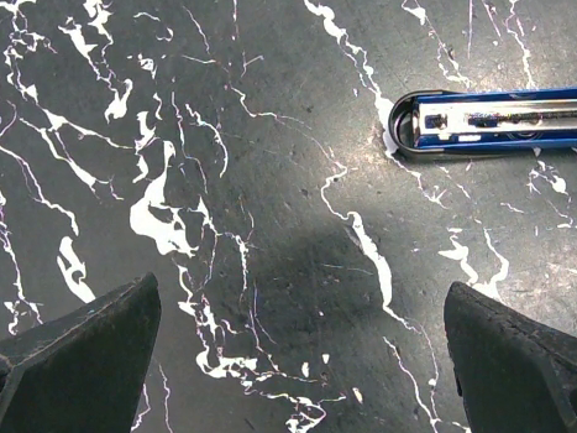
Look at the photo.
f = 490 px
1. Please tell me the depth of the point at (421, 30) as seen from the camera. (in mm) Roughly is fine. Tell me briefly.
I'd estimate 230 millimeters.
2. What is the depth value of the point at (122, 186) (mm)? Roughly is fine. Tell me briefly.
Approximately 251 millimeters.
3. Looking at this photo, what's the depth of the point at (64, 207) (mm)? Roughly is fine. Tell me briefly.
I'd estimate 255 millimeters.
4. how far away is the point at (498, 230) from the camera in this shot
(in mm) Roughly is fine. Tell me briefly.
Estimated at 227 millimeters.
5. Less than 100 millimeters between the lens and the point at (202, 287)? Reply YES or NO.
NO
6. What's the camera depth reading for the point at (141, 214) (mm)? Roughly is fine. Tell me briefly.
I'd estimate 250 millimeters.
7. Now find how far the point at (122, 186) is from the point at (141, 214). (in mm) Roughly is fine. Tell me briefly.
About 17 millimeters.
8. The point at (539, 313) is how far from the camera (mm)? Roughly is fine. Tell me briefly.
225 millimeters, roughly.
